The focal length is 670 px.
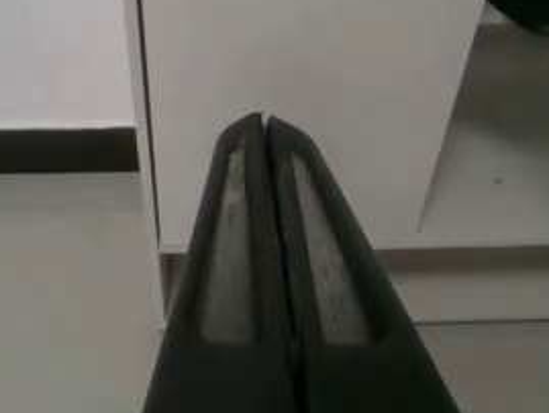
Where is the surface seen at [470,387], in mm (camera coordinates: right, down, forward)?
(175, 163, 641)

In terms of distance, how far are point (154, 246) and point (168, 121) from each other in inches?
5.04

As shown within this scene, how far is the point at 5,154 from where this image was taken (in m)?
0.758

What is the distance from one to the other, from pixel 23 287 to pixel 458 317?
434 mm

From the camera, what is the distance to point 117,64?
0.699m

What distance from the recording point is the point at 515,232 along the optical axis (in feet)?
1.997

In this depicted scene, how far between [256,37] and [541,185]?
35.8 centimetres

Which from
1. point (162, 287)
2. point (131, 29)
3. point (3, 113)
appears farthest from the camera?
point (3, 113)

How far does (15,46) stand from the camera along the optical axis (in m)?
0.670

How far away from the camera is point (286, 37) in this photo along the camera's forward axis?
420mm

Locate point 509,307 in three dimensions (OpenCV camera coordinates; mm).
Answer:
(226, 98, 691)

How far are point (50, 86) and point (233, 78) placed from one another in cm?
35.3

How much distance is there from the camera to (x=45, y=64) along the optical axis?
69.0 cm

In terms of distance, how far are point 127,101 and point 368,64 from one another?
0.367 metres

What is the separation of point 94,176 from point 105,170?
0.046 feet

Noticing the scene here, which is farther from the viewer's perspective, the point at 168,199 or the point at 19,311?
the point at 19,311

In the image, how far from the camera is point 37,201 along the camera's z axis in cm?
75.4

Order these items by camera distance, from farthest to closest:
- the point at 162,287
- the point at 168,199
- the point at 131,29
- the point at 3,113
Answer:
the point at 3,113 → the point at 162,287 → the point at 168,199 → the point at 131,29

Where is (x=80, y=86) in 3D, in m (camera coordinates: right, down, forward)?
(-0.214, -0.131, 0.715)

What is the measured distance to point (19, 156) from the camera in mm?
762

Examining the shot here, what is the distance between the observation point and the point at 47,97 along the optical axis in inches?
28.28

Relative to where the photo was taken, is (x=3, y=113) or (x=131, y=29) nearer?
(x=131, y=29)
